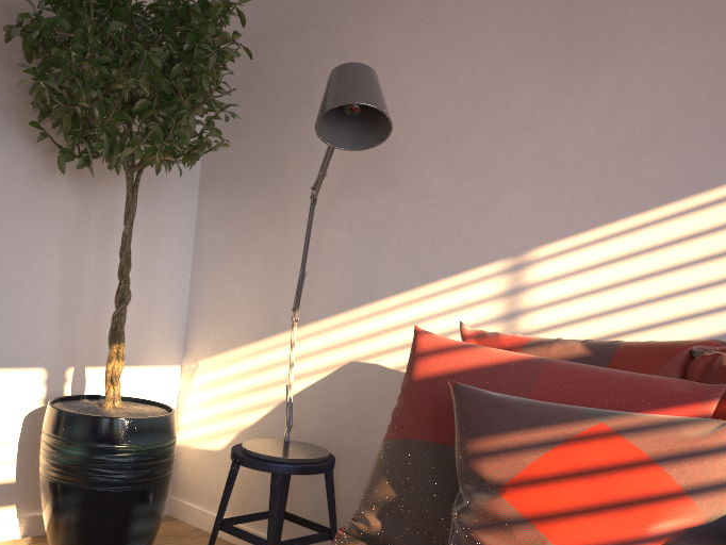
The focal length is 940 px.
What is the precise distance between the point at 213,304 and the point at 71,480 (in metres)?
0.98

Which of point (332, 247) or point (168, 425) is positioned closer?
point (168, 425)

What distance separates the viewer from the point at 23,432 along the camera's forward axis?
129 inches

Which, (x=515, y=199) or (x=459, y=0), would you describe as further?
(x=459, y=0)

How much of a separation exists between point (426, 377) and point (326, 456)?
2.75 ft

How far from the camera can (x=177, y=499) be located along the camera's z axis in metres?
3.73

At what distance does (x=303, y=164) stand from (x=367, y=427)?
0.96 m

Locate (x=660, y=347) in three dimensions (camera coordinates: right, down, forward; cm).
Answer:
(71, 18, 225)

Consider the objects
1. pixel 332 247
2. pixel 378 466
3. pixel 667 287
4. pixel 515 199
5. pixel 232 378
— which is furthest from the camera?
pixel 232 378

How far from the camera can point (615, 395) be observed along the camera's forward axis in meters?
2.03

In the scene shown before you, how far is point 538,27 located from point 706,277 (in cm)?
88

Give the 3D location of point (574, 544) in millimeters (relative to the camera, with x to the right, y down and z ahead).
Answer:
(374, 480, 1635)

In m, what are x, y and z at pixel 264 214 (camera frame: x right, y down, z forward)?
(-0.36, -0.21, 3.49)

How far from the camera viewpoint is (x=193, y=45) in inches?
116

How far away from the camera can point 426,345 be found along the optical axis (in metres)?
2.28

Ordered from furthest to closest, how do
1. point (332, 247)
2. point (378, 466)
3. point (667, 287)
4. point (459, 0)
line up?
point (332, 247)
point (459, 0)
point (667, 287)
point (378, 466)

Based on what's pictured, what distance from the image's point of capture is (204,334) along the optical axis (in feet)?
12.1

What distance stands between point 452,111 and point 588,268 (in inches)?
26.9

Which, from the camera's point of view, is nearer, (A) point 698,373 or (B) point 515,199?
(A) point 698,373

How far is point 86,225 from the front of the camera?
11.1 ft

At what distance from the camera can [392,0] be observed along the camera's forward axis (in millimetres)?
3147

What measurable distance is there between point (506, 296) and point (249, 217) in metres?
1.17

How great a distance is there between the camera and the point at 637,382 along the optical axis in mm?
2039
